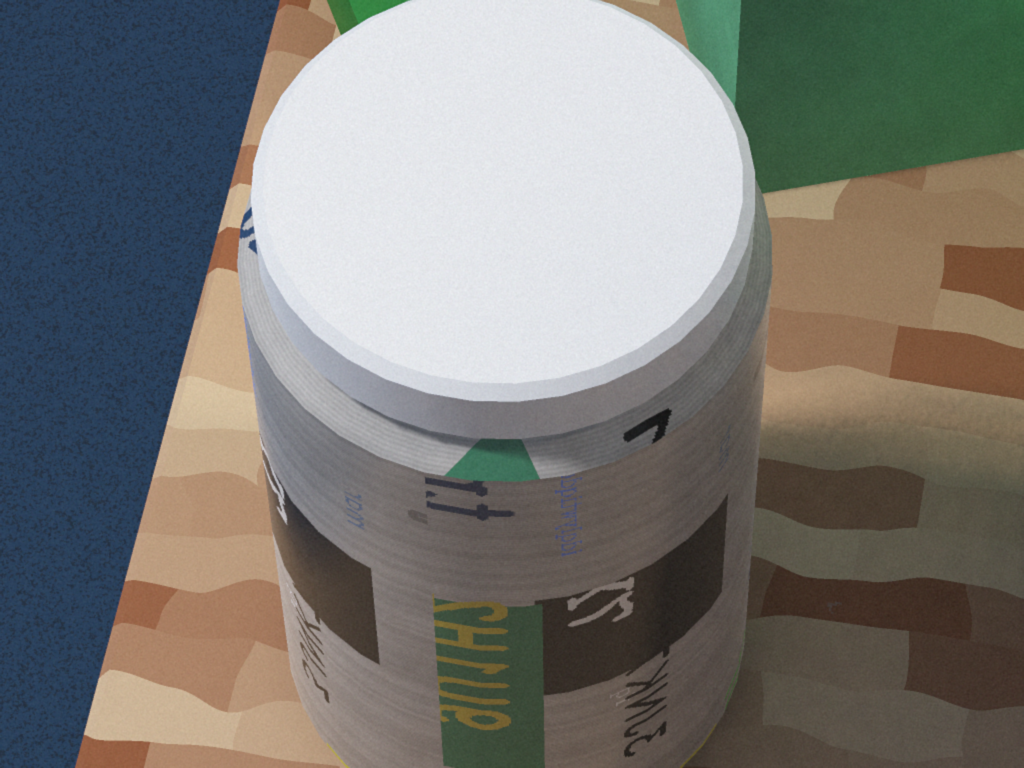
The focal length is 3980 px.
depth from camera for pixel (627, 737)
(Unit: inches) Digits only.
27.4
What depth does the camera see the jar at (509, 385) at? (Unit: inches) Digits only.
23.5
how far away is pixel (231, 195) from the camera in this shot
(Unit: inches) Digits only.
31.5
Along the viewing direction, how far away is pixel (484, 577)? (Unit: inches) Digits only.
25.1
